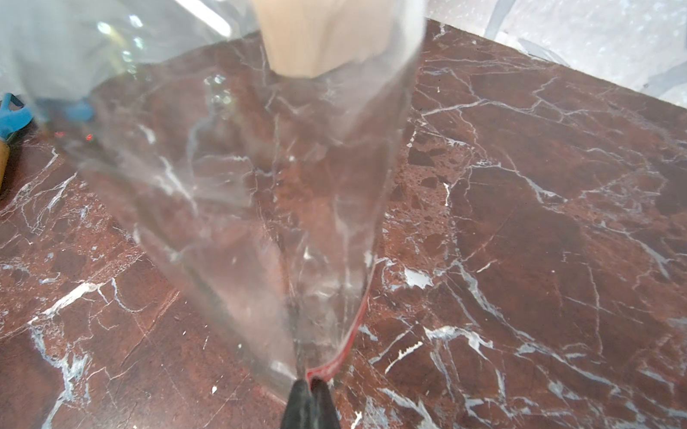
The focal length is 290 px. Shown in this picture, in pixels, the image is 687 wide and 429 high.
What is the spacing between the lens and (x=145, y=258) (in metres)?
0.229

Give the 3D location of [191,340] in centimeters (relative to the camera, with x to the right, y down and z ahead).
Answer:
(-10.9, 8.4, 19.2)

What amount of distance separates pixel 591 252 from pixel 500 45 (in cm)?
33.7

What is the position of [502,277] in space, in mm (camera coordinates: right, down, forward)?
(117, 45, 235)

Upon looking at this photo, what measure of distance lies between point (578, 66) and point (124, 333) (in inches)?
23.17

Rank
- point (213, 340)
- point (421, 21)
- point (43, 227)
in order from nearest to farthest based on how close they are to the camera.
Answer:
point (213, 340), point (43, 227), point (421, 21)

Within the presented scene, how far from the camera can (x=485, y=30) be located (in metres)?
0.496

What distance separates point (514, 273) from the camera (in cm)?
23.7

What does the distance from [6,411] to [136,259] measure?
0.116 m

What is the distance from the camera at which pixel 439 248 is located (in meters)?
0.249

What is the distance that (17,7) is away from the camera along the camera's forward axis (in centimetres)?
34.4

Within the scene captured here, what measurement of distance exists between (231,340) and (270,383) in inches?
1.56

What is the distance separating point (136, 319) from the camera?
7.79 inches

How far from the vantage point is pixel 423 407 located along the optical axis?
0.179 metres

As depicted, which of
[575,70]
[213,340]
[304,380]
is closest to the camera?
[304,380]

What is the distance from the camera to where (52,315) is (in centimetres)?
19.5

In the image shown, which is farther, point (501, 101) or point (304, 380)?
point (501, 101)

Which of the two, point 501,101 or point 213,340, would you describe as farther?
point 501,101

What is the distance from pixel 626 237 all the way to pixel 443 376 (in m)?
0.193

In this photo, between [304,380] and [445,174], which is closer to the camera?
[304,380]

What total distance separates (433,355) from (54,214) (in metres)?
0.358

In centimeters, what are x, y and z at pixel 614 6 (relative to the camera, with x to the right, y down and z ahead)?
(31.0, -22.4, 39.1)

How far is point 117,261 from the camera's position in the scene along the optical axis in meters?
0.225
